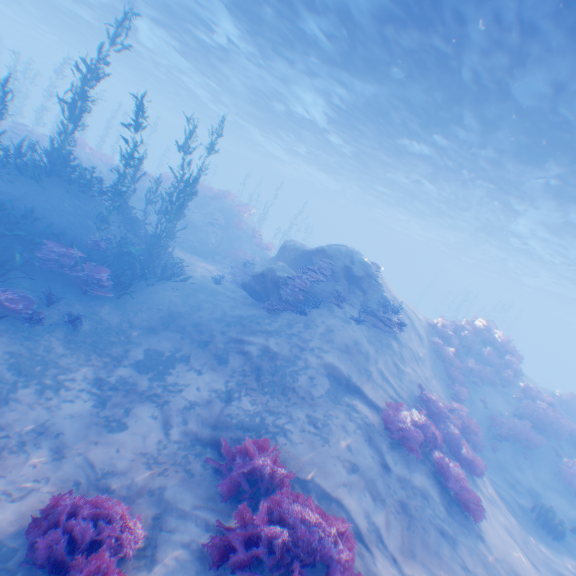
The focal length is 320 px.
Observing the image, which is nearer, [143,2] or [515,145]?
[515,145]

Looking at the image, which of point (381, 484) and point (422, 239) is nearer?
point (381, 484)

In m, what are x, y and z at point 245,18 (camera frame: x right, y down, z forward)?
(-2.16, -13.65, 15.75)

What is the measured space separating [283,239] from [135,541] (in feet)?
114

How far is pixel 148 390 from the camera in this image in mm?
8369

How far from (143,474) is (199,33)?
79.6 ft

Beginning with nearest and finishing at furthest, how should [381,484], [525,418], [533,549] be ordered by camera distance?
[381,484] < [533,549] < [525,418]

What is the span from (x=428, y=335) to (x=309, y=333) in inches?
308

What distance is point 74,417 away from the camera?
7180mm

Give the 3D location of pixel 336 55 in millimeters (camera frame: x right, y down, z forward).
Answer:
(2333, -11249, 15104)

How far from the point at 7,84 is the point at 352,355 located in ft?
47.4

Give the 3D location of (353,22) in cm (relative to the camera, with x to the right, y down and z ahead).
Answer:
(259, -1054, 1235)

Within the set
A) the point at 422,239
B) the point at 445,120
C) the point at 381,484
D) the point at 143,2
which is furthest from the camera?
the point at 422,239

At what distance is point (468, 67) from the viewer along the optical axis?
11771 millimetres

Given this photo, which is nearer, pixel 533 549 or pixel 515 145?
pixel 533 549

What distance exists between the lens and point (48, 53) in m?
59.8

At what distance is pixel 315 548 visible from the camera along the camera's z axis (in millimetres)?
5240

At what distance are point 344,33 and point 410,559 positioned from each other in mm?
17553

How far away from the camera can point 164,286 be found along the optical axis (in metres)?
13.1

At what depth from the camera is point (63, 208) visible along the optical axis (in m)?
11.3

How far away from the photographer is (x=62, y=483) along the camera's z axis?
5924mm

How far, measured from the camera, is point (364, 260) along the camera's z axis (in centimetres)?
1431

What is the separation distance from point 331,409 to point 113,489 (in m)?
5.35
